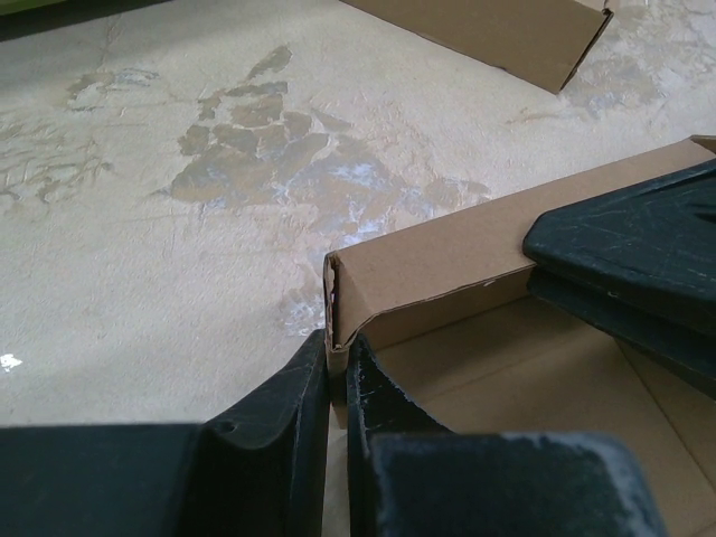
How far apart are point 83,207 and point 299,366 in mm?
149

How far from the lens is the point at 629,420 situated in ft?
0.580

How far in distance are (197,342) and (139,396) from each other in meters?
0.028

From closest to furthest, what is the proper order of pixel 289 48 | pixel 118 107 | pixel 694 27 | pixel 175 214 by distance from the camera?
pixel 175 214
pixel 118 107
pixel 289 48
pixel 694 27

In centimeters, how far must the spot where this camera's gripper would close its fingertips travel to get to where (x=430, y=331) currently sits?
4.9

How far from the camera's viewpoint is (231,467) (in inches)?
1.65

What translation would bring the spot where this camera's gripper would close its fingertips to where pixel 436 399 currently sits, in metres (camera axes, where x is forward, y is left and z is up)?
(0.025, -0.037, -0.026)

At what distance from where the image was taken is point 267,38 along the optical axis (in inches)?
9.96

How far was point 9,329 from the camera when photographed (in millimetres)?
169

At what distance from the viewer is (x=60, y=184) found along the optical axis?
0.651 ft

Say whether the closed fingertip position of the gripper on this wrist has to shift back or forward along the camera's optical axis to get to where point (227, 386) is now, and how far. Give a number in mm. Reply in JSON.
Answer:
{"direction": "forward", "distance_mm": 22}

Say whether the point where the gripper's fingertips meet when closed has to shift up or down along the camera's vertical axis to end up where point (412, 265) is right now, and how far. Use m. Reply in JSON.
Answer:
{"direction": "up", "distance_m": 0.026}

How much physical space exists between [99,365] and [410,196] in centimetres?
15.4

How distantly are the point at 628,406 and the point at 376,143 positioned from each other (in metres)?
0.168

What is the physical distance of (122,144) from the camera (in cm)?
21.1

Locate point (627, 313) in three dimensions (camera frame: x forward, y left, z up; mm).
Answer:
(116, -70, -11)

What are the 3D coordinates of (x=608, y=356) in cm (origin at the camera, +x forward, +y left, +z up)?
(18.7, -10.5, -3.6)

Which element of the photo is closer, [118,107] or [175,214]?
[175,214]

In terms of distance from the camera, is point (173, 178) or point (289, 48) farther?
point (289, 48)

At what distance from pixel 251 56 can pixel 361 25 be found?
73 millimetres

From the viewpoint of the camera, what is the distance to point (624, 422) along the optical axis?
0.578 ft

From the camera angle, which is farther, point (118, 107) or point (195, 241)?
point (118, 107)

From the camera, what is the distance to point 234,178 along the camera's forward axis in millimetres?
210

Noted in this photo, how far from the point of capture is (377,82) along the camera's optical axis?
0.814ft

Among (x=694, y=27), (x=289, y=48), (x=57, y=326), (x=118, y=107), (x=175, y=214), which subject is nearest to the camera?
(x=57, y=326)

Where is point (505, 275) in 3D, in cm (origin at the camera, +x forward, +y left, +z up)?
(10.5, -3.4, -0.1)
